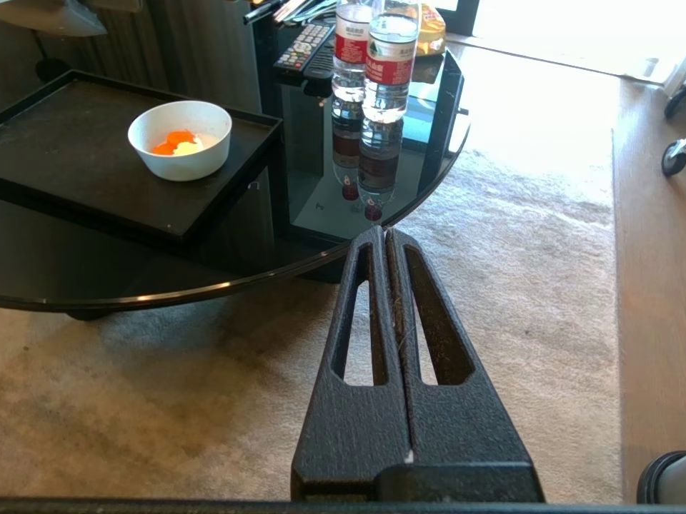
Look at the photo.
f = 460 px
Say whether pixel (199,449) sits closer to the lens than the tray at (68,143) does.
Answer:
No
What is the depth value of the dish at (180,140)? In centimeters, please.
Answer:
Roughly 60.3 cm.
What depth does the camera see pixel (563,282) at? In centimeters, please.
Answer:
Pixel (563,282) sits about 105.7 cm away.
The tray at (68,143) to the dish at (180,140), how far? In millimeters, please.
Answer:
Approximately 150 mm.
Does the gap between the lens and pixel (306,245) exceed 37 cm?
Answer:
Yes
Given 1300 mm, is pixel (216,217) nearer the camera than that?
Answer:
Yes
